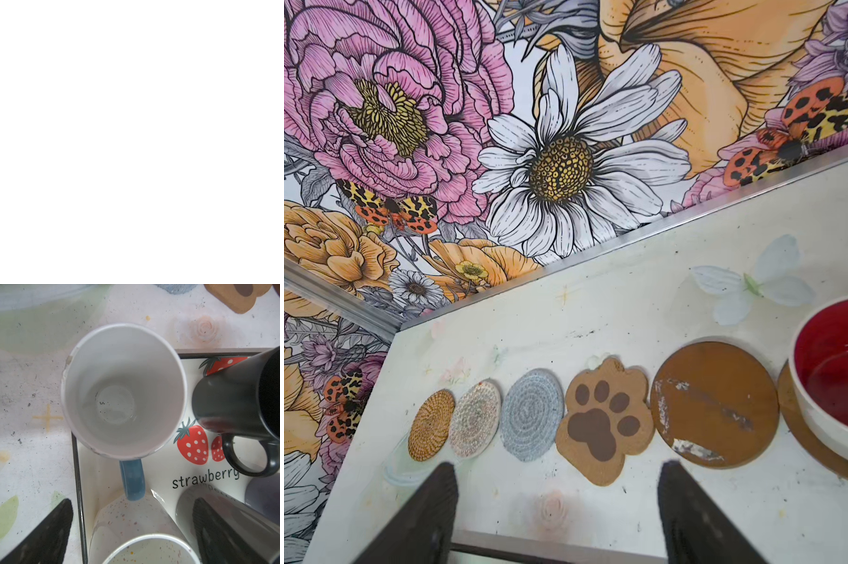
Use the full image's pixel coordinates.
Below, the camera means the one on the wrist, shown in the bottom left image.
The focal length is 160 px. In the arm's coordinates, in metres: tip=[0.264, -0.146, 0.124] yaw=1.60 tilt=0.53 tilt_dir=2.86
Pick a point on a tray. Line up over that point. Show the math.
Tray: pixel (77, 478)
Going straight down, the gripper lands at: (126, 492)
Offset right in the image ~ -0.047 m
Offset up in the image ~ -0.012 m (measured parallel to the ground, though from here the point appears above the landing spot)
Image right, in the arm's axes = (cos(yaw), sin(yaw)) = (cos(1.60), sin(1.60)) = (-0.029, 1.000)
Image up, in the arm's axes = (-sin(yaw), cos(yaw)) = (-1.000, -0.029)
Move = offset right * image right + offset up * image up = -0.047 * (-0.029, 1.000) + (-0.012) * (-1.000, -0.029) = (0.013, -0.047) m
Goal = tip + move = (0.264, -0.146) + (0.013, -0.047) = (0.277, -0.193) m
Distance to move = sqrt(0.013**2 + (-0.047)**2) = 0.049 m
Lined up before moving (within 0.02 m)? 0.049 >= 0.02, so no
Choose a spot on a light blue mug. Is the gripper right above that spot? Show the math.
Light blue mug: pixel (123, 391)
Going straight down, the gripper lands at: (126, 492)
Offset right in the image ~ 0.009 m
Offset up in the image ~ 0.088 m
Image right, in the arm's axes = (cos(yaw), sin(yaw)) = (cos(1.60), sin(1.60)) = (-0.029, 1.000)
Image up, in the arm's axes = (-sin(yaw), cos(yaw)) = (-1.000, -0.029)
Move = offset right * image right + offset up * image up = 0.009 * (-0.029, 1.000) + 0.088 * (-1.000, -0.029) = (-0.088, 0.006) m
Goal = tip + move = (0.264, -0.146) + (-0.088, 0.006) = (0.176, -0.140) m
Distance to move = sqrt((-0.088)**2 + 0.006**2) = 0.088 m
Lined up (within 0.02 m)? 0.088 >= 0.02, so no
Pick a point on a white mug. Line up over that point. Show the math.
White mug: pixel (134, 526)
Going straight down, the gripper lands at: (126, 492)
Offset right in the image ~ 0.006 m
Offset up in the image ~ -0.026 m
Image right, in the arm's axes = (cos(yaw), sin(yaw)) = (cos(1.60), sin(1.60)) = (-0.029, 1.000)
Image up, in the arm's axes = (-sin(yaw), cos(yaw)) = (-1.000, -0.029)
Move = offset right * image right + offset up * image up = 0.006 * (-0.029, 1.000) + (-0.026) * (-1.000, -0.029) = (0.026, 0.007) m
Goal = tip + move = (0.264, -0.146) + (0.026, 0.007) = (0.290, -0.139) m
Distance to move = sqrt(0.026**2 + 0.007**2) = 0.027 m
Lined up before moving (within 0.02 m)? 0.027 >= 0.02, so no
